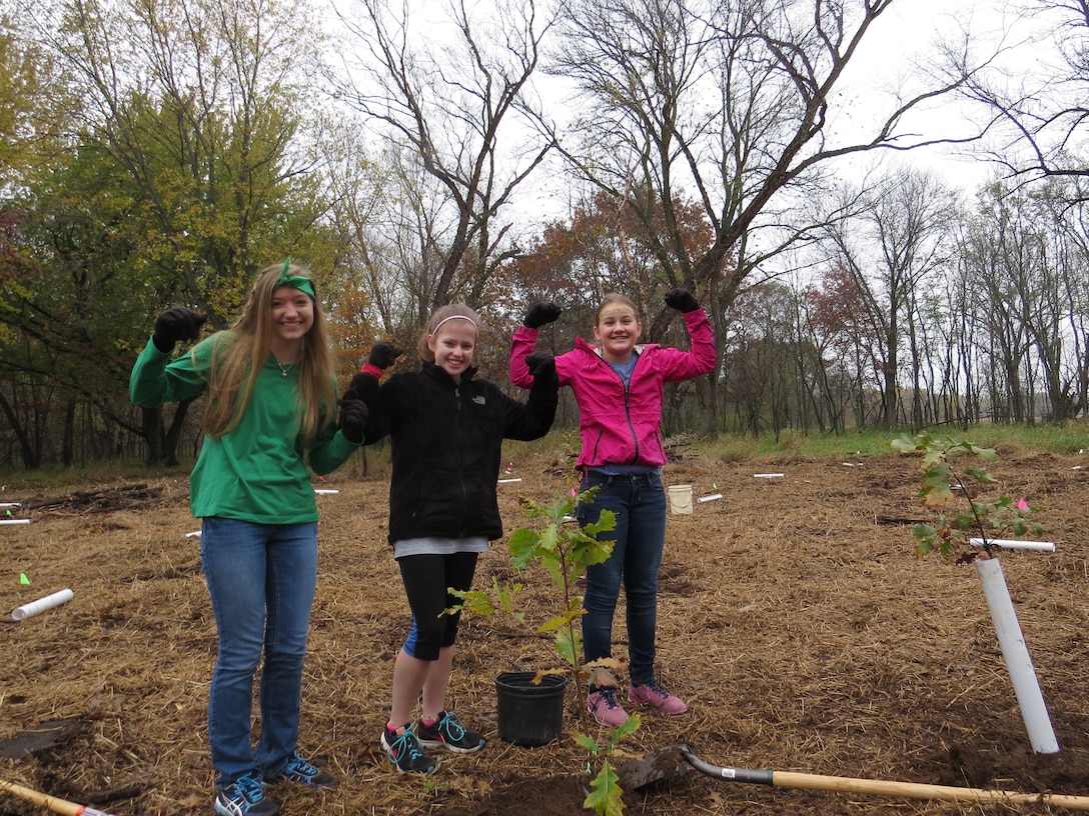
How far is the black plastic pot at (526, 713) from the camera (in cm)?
265.2
